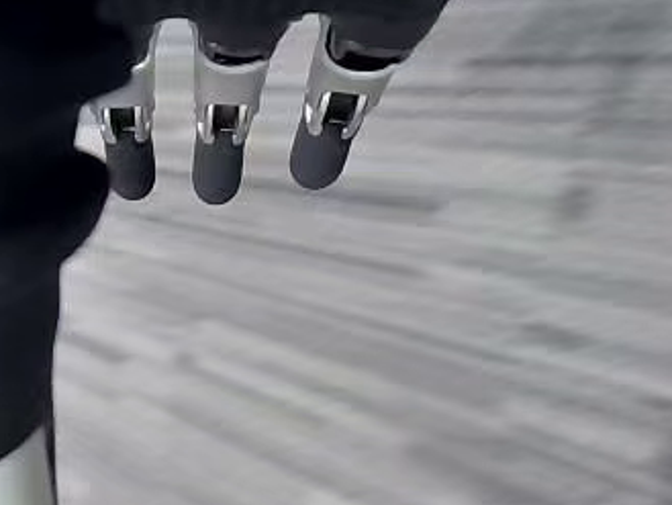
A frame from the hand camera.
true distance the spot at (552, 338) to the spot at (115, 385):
0.680 m.
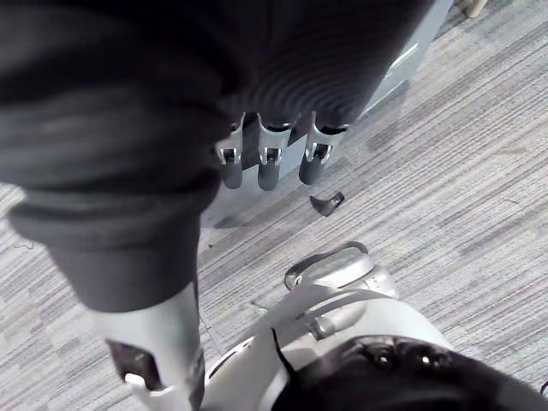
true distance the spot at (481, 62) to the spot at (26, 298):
1.349 m.
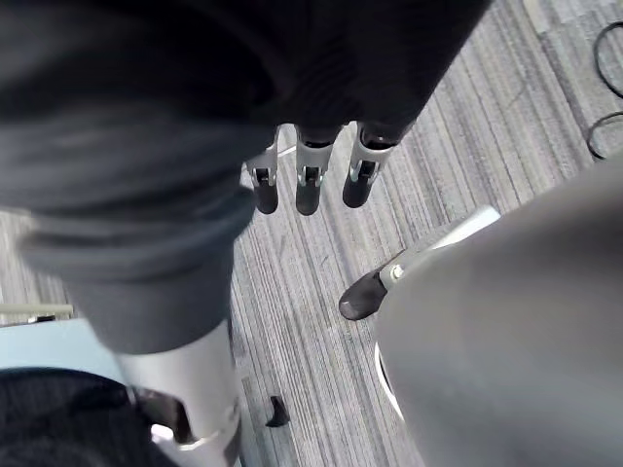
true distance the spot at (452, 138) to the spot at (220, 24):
0.625 m.
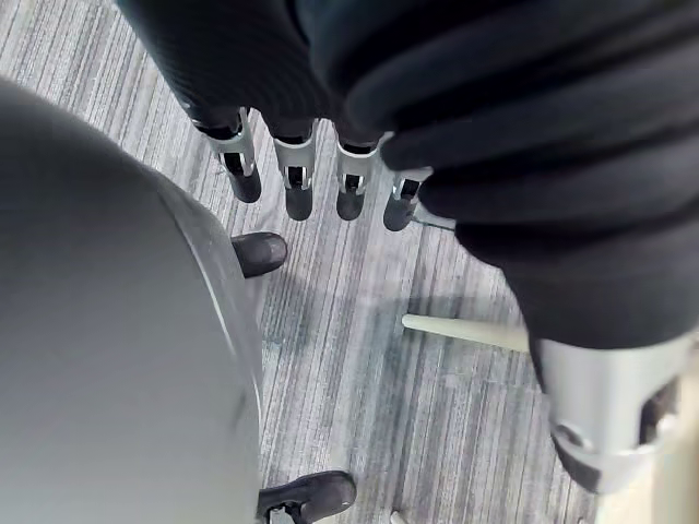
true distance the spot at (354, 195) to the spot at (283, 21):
0.112 m.
